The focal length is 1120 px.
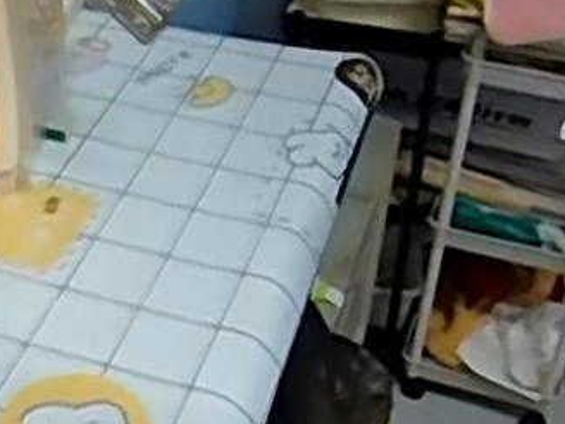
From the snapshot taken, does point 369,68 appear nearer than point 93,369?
No

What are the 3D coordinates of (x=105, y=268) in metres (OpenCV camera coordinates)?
(-0.109, 0.035, 0.691)

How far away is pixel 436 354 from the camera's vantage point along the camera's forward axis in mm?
1625

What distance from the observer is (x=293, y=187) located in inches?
30.24

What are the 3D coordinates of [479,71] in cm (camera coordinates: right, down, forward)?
(23.2, -16.7, 136.8)

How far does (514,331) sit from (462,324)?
0.071 meters

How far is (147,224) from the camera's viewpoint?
2.378 feet

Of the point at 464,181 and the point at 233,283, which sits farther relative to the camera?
the point at 464,181

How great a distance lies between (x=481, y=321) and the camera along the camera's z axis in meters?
1.647

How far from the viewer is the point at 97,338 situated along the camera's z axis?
0.639 metres

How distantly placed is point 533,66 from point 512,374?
498mm

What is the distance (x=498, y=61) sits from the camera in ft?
4.426

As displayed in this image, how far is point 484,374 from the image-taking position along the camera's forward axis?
1626 millimetres

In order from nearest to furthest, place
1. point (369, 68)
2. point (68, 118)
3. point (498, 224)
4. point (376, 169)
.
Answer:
point (68, 118), point (369, 68), point (376, 169), point (498, 224)

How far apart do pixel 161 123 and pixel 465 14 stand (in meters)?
0.619

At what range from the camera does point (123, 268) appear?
2.270ft

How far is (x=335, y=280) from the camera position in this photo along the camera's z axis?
1142 mm

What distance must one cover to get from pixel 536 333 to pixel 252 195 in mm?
963

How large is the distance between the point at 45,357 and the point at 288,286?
0.159 meters

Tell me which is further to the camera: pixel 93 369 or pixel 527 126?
pixel 527 126

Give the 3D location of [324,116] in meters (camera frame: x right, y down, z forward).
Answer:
(0.031, -0.071, 0.841)

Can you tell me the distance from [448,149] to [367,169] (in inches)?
11.21

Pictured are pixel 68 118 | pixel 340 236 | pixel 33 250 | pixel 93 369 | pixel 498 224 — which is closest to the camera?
pixel 93 369
